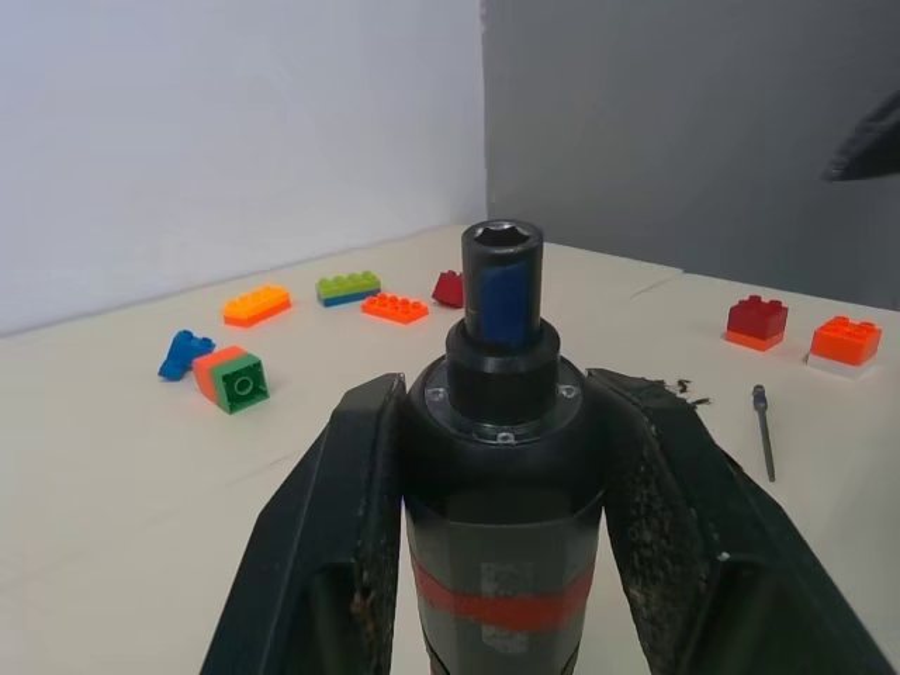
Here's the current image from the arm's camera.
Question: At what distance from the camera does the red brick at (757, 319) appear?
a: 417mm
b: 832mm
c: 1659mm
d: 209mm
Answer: a

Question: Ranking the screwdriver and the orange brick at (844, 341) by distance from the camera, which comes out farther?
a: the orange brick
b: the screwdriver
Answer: a

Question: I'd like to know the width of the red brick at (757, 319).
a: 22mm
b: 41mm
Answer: b

